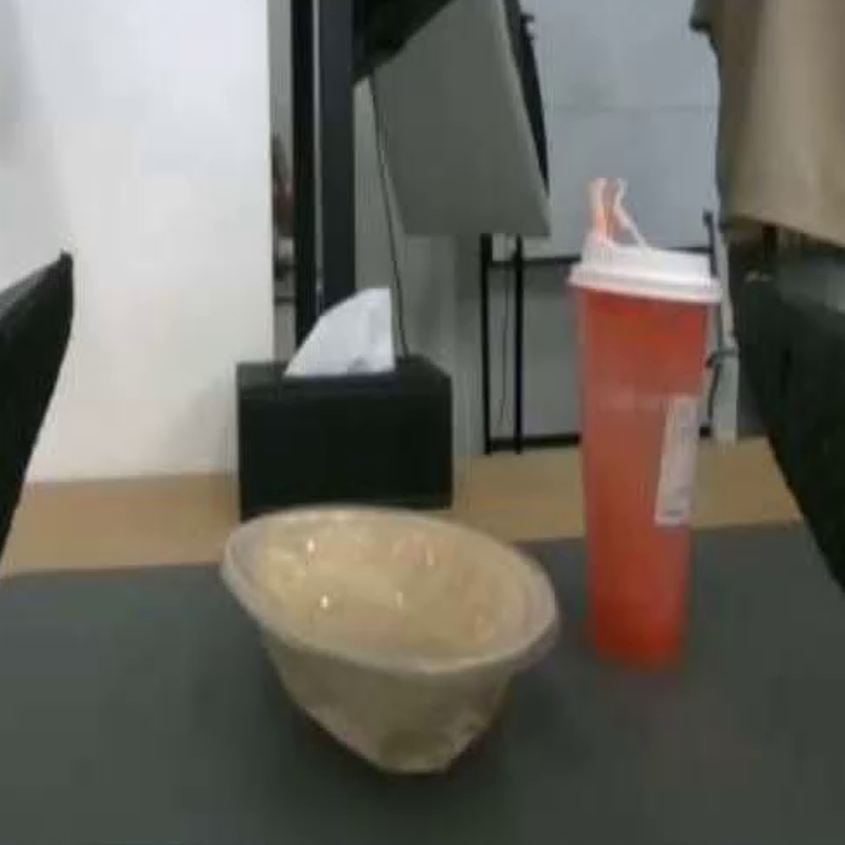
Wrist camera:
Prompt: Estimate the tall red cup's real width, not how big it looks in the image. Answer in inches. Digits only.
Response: 2.7

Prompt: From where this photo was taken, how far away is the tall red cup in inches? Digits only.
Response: 19.7

